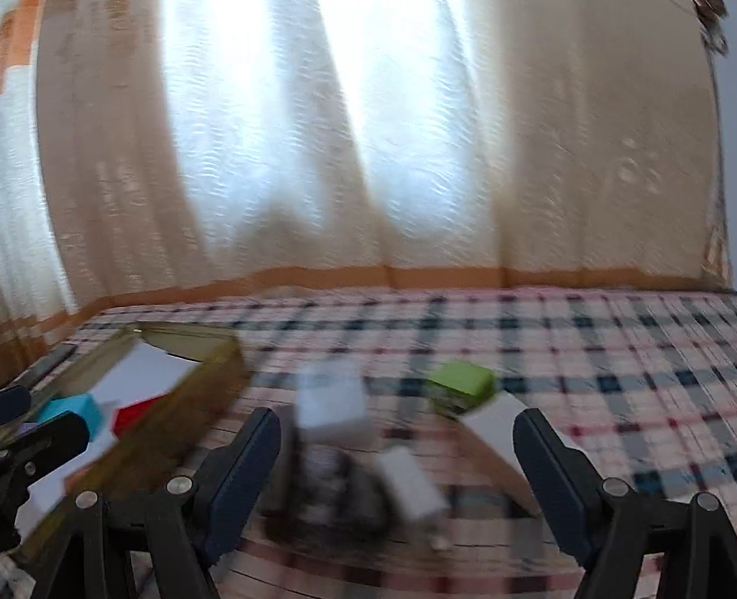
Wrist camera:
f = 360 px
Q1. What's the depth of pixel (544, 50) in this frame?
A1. 28.9 centimeters.

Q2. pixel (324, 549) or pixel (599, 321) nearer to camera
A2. Pixel (324, 549).

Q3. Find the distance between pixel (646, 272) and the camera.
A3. 37.1 centimeters.

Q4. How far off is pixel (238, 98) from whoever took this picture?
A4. 41.5 centimeters.

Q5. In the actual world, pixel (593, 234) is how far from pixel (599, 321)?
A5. 11.8 centimeters.

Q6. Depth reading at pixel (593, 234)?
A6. 37.3 centimeters.

